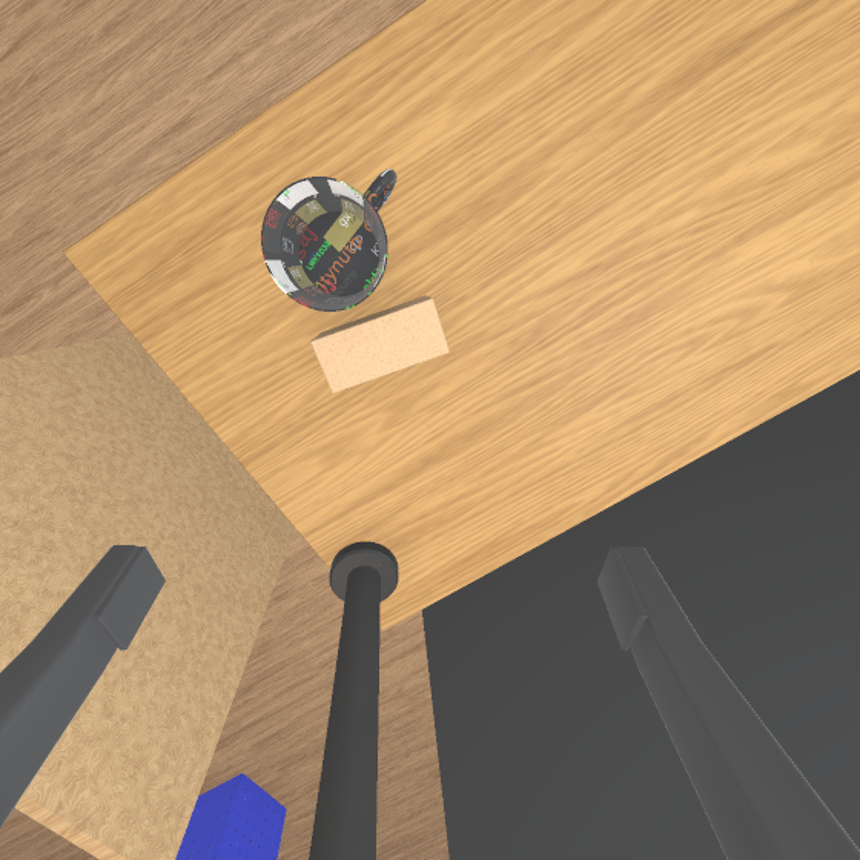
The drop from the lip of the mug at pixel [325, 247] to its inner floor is 111 millimetres.
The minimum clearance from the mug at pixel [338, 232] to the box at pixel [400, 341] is 18 millimetres.
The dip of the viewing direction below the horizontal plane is 70 deg.
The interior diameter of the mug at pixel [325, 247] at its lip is 95 millimetres.
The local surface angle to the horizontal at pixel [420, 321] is 0 deg.
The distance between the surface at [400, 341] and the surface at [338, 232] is 137 millimetres.
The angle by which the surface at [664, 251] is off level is 0 deg.
